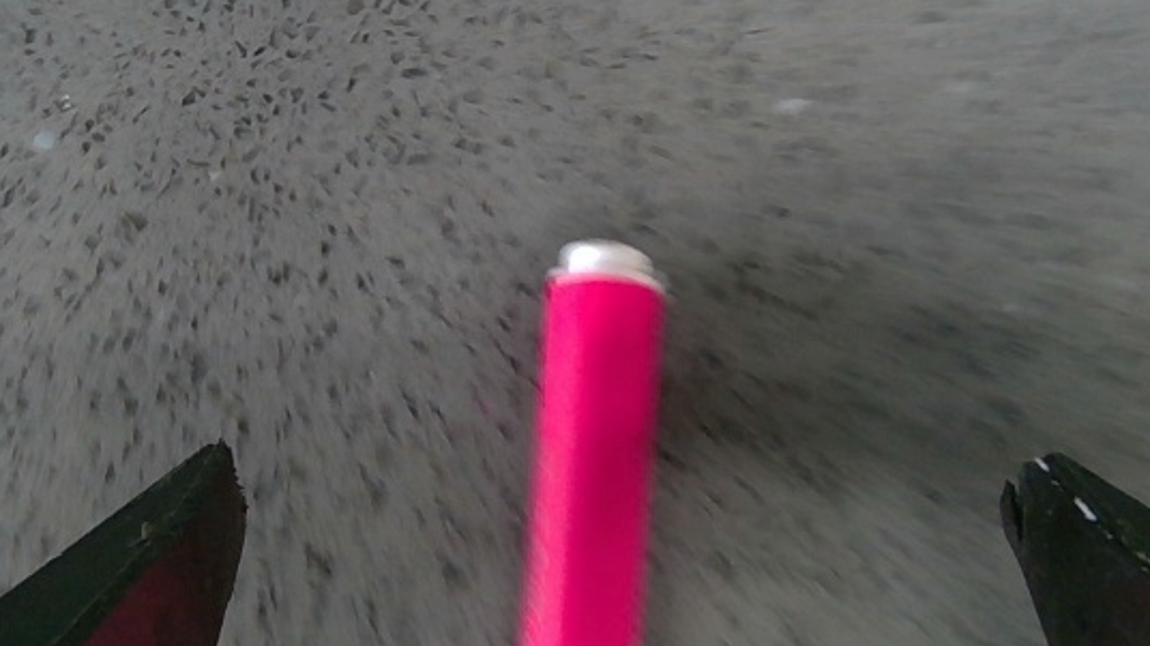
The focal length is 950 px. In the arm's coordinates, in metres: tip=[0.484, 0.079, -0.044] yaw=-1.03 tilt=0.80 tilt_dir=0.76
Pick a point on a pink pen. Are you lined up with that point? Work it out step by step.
Pink pen: at (584, 492)
Going straight down, the gripper lands at: (641, 476)
Error right in the picture ≈ -0.008 m
Error up in the picture ≈ -0.002 m
Picture right, in the arm's axes = (cos(yaw), sin(yaw)) = (cos(-1.03), sin(-1.03)) = (0.515, -0.857)
Picture up, in the arm's axes = (-sin(yaw), cos(yaw)) = (0.857, 0.515)
Move = error right × picture right + error up × picture up = -0.008 × (0.515, -0.857) + (-0.002) × (0.857, 0.515) = (-0.006, 0.006) m
Target = tip + move = (0.484, 0.079) + (-0.006, 0.006) = (0.478, 0.085) m
Distance to move = √((-0.006)² + 0.006²) = 0.008 m
Lined up (within 0.02 m)? 0.008 < 0.02, so yes
